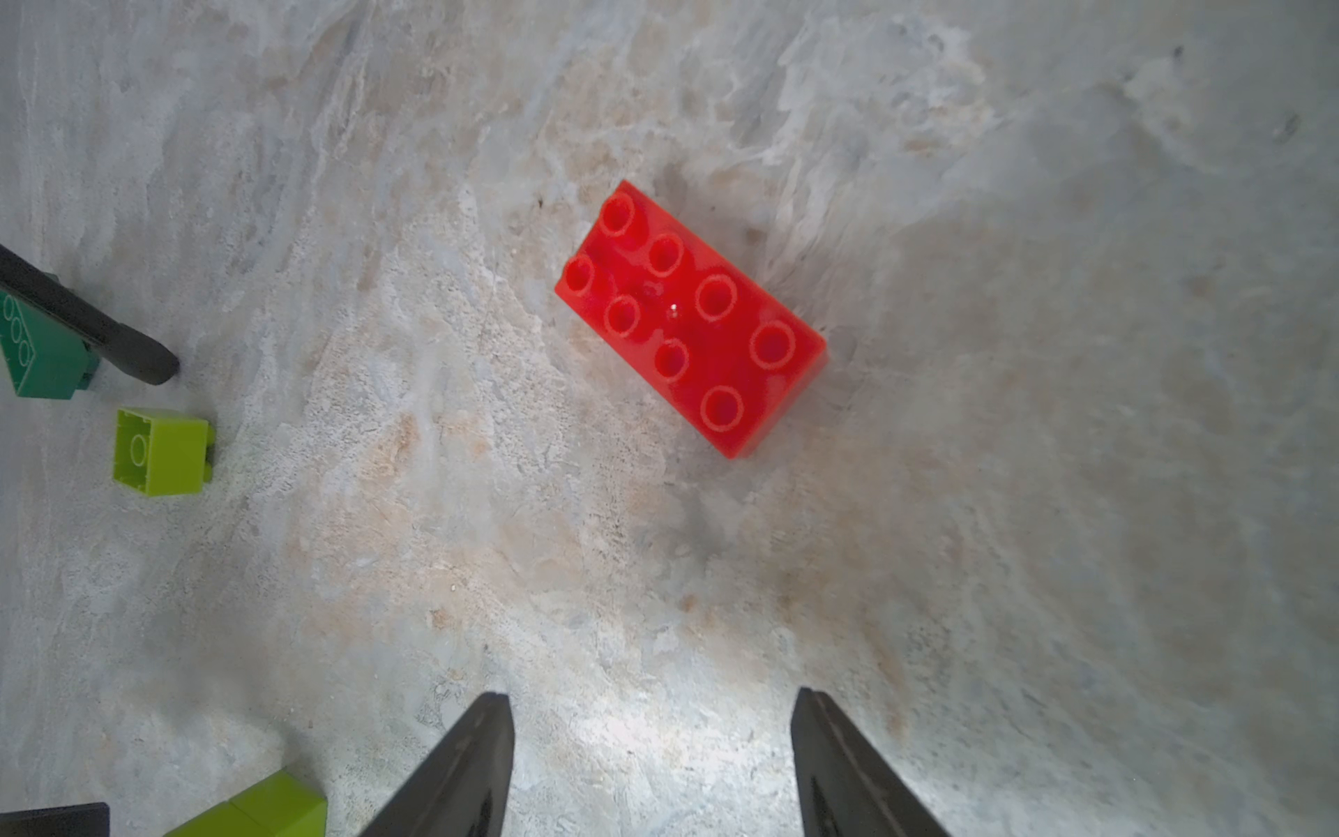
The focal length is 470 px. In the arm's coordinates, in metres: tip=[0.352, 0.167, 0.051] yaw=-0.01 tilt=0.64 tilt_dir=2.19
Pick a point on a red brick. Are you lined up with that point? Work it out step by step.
Red brick: at (688, 320)
Where the gripper would land, going straight down: (705, 646)
Offset right in the image ≈ 0.002 m
Offset up in the image ≈ 0.078 m
Image right, in the arm's axes = (cos(yaw), sin(yaw)) = (cos(-0.01), sin(-0.01)) = (1.000, -0.010)
Image up, in the arm's axes = (-sin(yaw), cos(yaw)) = (0.010, 1.000)
Move = offset right · image right + offset up · image up = 0.002 · (1.000, -0.010) + 0.078 · (0.010, 1.000) = (0.003, 0.078) m
New position = tip + move = (0.352, 0.167) + (0.003, 0.078) = (0.355, 0.245) m
Distance to move = √(0.003² + 0.078²) = 0.078 m
Lined up (within 0.02 m)? 0.078 ≥ 0.02, so no
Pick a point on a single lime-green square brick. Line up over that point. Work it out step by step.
Single lime-green square brick: at (162, 454)
Where the gripper would land, going straight down: (705, 646)
Offset right in the image ≈ -0.236 m
Offset up in the image ≈ 0.049 m
Image right, in the arm's axes = (cos(yaw), sin(yaw)) = (cos(-0.01), sin(-0.01)) = (1.000, -0.010)
Image up, in the arm's axes = (-sin(yaw), cos(yaw)) = (0.010, 1.000)
Move = offset right · image right + offset up · image up = -0.236 · (1.000, -0.010) + 0.049 · (0.010, 1.000) = (-0.236, 0.051) m
New position = tip + move = (0.352, 0.167) + (-0.236, 0.051) = (0.116, 0.218) m
Distance to move = √((-0.236)² + 0.051²) = 0.241 m
Lined up before moving (within 0.02 m)? 0.241 ≥ 0.02, so no
